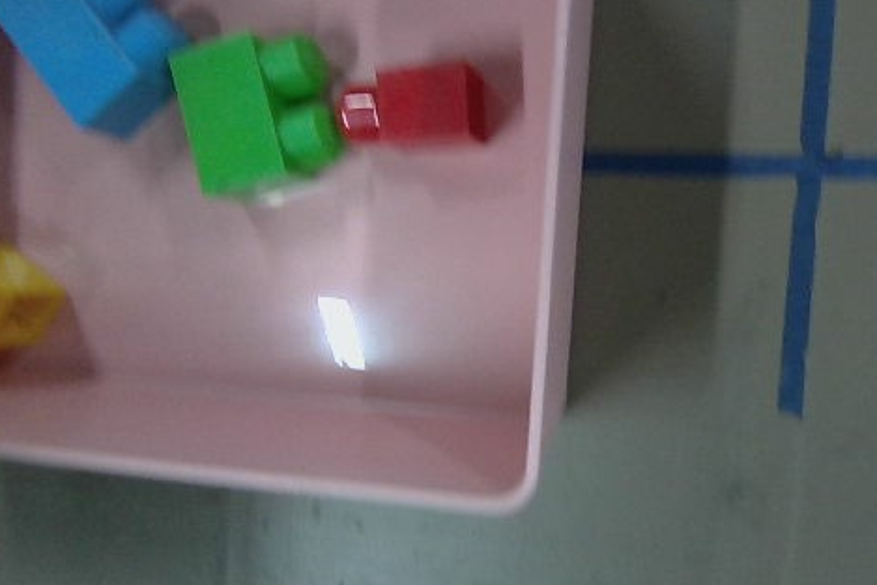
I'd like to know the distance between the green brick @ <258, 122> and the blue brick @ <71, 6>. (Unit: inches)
Approximately 4.1 inches.
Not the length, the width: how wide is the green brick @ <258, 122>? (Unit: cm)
Approximately 5.7 centimetres.
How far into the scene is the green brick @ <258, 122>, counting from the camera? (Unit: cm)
Approximately 35.8 centimetres.
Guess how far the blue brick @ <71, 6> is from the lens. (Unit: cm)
Approximately 37.4 centimetres.
